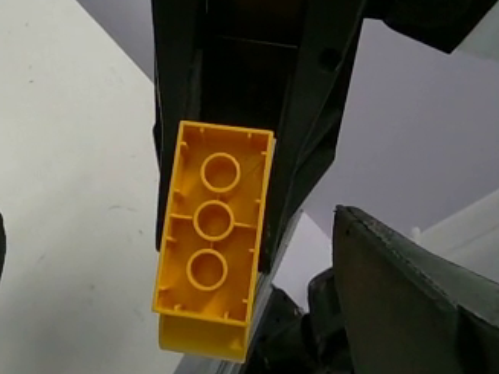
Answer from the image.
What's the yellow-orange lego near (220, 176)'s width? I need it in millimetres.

32 millimetres

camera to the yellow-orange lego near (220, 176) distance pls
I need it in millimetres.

203 millimetres

